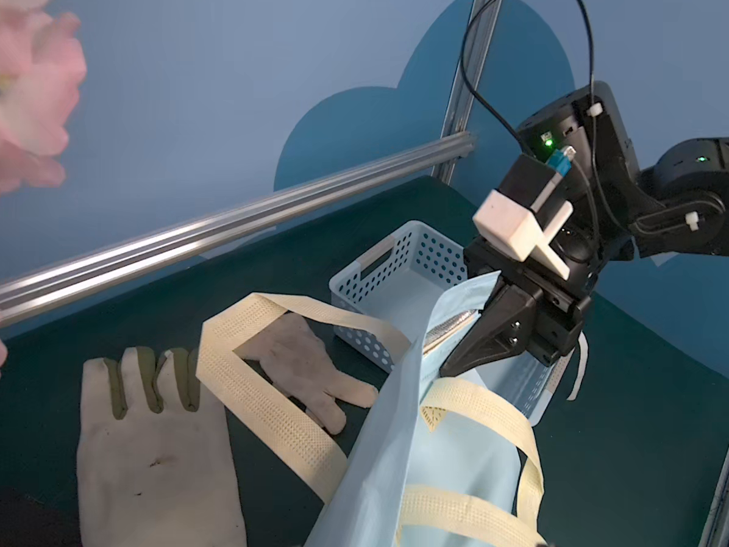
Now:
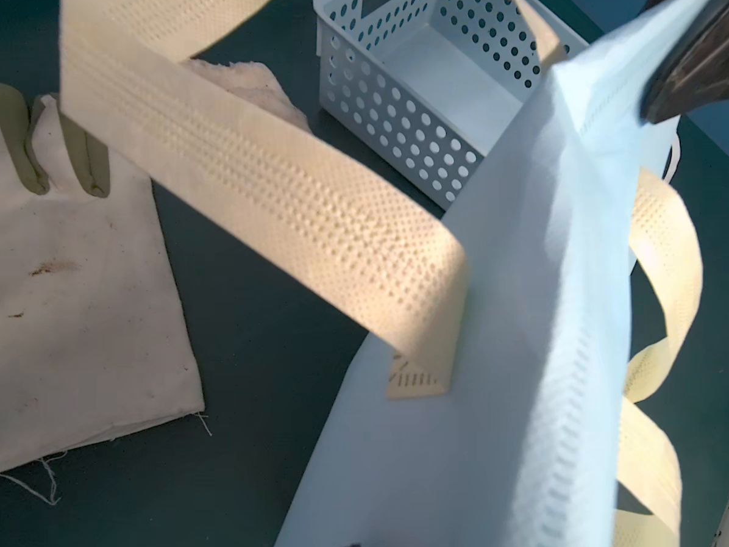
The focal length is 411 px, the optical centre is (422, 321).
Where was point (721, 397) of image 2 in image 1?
[660, 534]
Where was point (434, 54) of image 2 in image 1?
[411, 287]
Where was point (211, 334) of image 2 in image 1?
[254, 501]
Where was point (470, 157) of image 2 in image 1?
hidden
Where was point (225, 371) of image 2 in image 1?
[262, 528]
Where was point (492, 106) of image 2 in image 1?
hidden
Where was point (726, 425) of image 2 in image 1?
out of view
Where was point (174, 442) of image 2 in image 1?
out of view
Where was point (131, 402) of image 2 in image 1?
out of view
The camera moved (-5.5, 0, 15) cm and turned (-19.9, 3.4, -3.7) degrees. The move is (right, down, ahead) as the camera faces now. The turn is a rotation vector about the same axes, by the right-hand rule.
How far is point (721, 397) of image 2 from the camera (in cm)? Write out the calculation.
In image 1: (660, 534)
Lens distortion: small, but non-square pixels can throw off triangulation
Depth by eye ≈ 40.8 cm
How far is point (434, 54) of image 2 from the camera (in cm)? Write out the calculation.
In image 1: (411, 287)
Lens distortion: small, but non-square pixels can throw off triangulation
Depth by eye ≈ 44.2 cm
